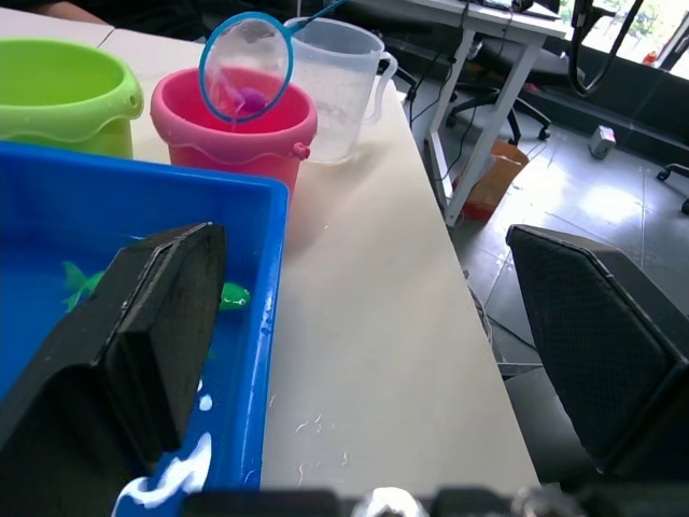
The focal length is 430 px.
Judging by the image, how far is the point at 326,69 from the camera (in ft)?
1.182

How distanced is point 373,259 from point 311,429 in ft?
0.489

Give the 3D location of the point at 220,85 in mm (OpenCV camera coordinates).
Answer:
(-83, -113, 278)

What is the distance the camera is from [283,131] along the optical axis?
10.15 inches

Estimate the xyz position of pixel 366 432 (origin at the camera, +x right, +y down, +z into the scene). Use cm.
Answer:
(1.1, 9.5, 22.6)

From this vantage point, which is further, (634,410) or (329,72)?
(329,72)

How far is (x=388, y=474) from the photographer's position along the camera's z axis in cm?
21.2

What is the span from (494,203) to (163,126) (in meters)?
1.437

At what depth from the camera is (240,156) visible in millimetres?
253

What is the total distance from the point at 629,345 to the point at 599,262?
1.5 centimetres

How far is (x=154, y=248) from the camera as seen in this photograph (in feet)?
0.235

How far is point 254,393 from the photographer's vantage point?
0.508ft

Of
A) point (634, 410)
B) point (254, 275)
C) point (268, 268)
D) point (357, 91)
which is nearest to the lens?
point (634, 410)

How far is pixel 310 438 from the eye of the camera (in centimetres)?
21.7

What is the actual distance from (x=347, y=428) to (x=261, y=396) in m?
0.087

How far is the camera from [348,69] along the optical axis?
0.364 m

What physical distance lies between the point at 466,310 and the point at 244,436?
20.9 centimetres

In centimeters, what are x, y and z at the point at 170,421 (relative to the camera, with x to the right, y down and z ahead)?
(-2.8, 2.6, 6.7)

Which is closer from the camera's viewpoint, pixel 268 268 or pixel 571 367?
pixel 571 367

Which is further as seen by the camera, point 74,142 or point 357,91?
point 357,91

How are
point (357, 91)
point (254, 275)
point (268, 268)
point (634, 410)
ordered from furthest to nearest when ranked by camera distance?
point (357, 91) → point (254, 275) → point (268, 268) → point (634, 410)

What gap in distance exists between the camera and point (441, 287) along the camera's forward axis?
32.4 centimetres

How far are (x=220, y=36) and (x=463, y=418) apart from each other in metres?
0.272
